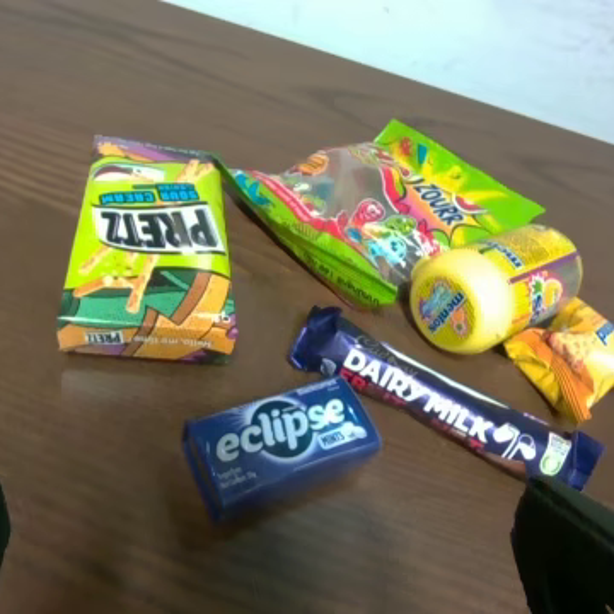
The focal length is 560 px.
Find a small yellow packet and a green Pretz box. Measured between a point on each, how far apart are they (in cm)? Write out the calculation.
Small yellow packet: pixel (580, 359), depth ~ 27.5 cm
Green Pretz box: pixel (147, 301), depth ~ 24.7 cm
Difference in the image plane ~ 21.3 cm
Depth difference = 27.5 - 24.7 = 2.8 cm
Distance = sqrt(difference in the image plane**2 + depth difference**2) = sqrt(21.3**2 + 2.8**2) = 21.5 cm
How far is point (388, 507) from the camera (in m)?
0.24
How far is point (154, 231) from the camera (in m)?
0.28
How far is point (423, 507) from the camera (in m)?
0.24
